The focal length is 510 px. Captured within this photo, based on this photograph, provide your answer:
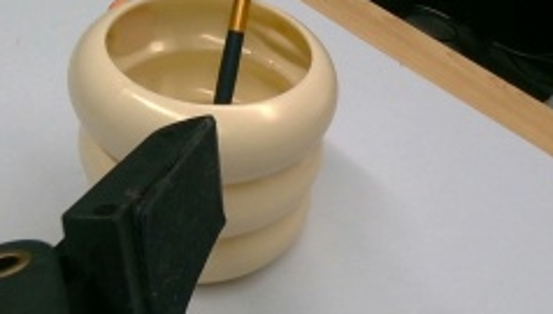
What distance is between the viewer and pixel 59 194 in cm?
26.8

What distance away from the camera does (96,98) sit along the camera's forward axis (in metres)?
0.183

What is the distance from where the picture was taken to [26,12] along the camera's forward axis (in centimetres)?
36.9

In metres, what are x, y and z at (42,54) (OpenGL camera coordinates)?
(-0.145, 0.065, -0.341)

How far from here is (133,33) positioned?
0.727 feet

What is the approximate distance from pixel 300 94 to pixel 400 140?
0.157 metres

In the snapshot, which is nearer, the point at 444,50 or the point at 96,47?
the point at 96,47

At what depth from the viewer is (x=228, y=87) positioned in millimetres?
224

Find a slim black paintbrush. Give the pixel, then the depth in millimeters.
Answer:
[238,26], 223 millimeters

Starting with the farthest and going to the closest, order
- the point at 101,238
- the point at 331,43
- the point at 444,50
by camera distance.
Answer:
1. the point at 444,50
2. the point at 331,43
3. the point at 101,238

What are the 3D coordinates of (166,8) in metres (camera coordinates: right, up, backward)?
(-0.047, 0.065, -0.227)

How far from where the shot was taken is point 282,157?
0.187 metres

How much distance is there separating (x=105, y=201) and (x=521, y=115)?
0.404m

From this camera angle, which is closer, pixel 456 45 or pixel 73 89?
pixel 73 89

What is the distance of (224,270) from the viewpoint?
0.225 m

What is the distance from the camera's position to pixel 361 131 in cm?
32.7

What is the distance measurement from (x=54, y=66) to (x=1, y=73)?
2.8 centimetres

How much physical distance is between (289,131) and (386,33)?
315mm
